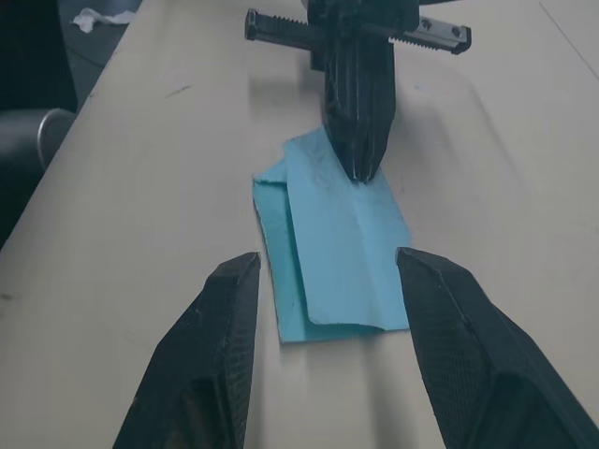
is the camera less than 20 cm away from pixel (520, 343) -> yes
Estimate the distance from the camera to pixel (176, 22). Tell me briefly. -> Looks like 22.8 cm.
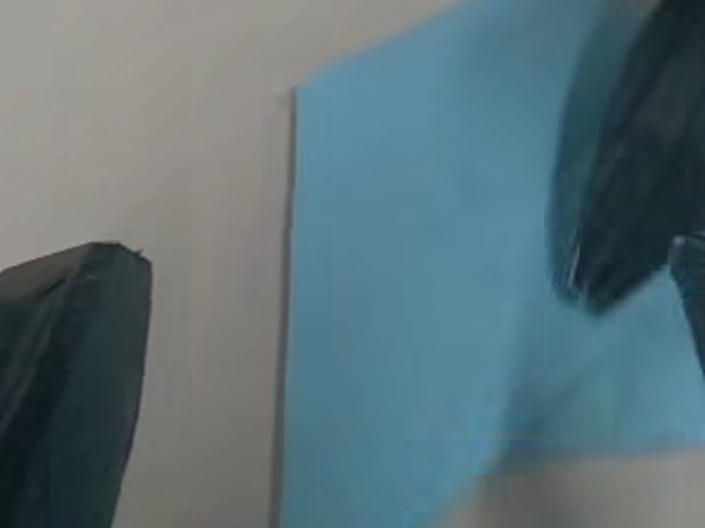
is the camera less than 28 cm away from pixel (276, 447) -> yes
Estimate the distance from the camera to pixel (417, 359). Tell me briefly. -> Looks like 13.7 cm.
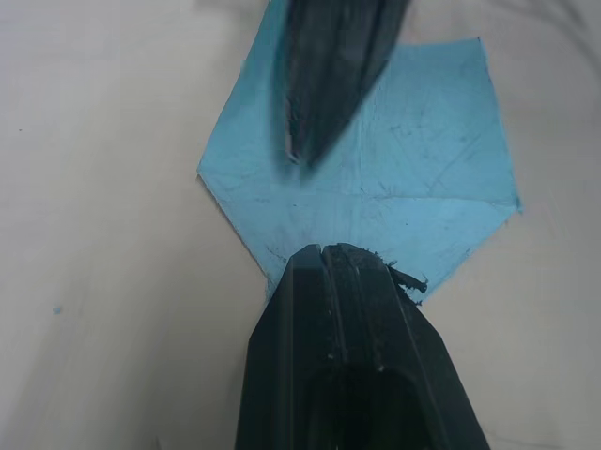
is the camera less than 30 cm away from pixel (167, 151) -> yes
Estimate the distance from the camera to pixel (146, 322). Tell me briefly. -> Looks like 9.5 cm.
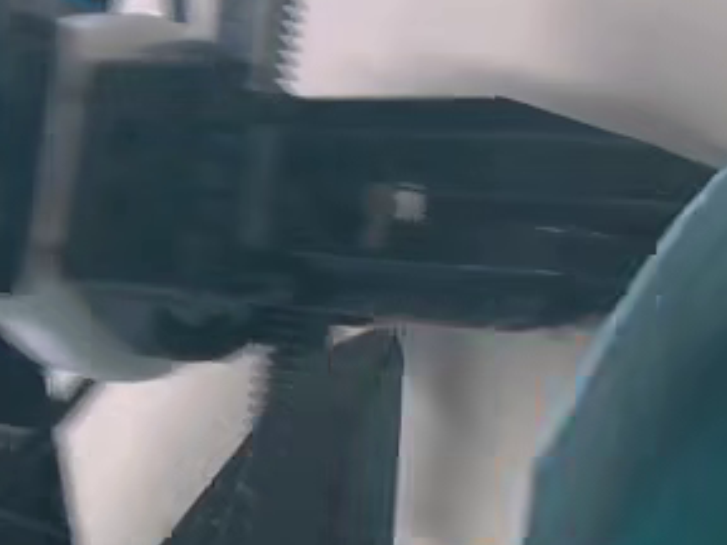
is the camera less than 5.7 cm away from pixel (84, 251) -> no
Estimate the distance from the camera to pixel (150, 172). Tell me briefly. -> Looks like 13.1 cm.
